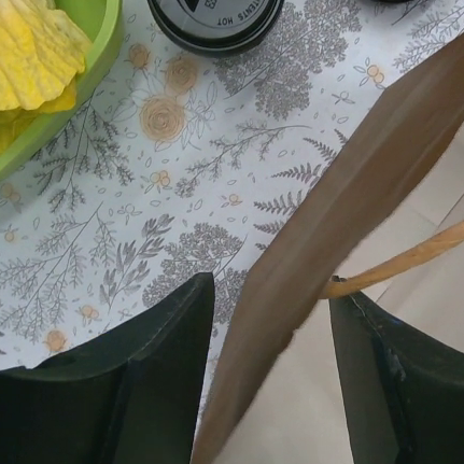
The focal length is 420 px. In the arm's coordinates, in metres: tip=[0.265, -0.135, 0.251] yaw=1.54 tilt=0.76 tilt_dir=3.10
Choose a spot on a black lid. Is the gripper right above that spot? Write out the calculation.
Black lid: at (216, 14)
Where the gripper would land: (271, 224)
Error right in the picture ≈ -0.034 m
Error up in the picture ≈ 0.140 m
Picture right, in the arm's axes = (cos(yaw), sin(yaw)) = (cos(1.54), sin(1.54)) = (0.031, 1.000)
Picture up, in the arm's axes = (-sin(yaw), cos(yaw)) = (-1.000, 0.031)
Move = error right · picture right + error up · picture up = -0.034 · (0.031, 1.000) + 0.140 · (-1.000, 0.031) = (-0.141, -0.030) m
New position = tip + move = (0.265, -0.135) + (-0.141, -0.030) = (0.124, -0.165) m
Length of the move = √((-0.141)² + (-0.030)²) = 0.144 m
Lined up (within 0.02 m)? 0.144 ≥ 0.02, so no
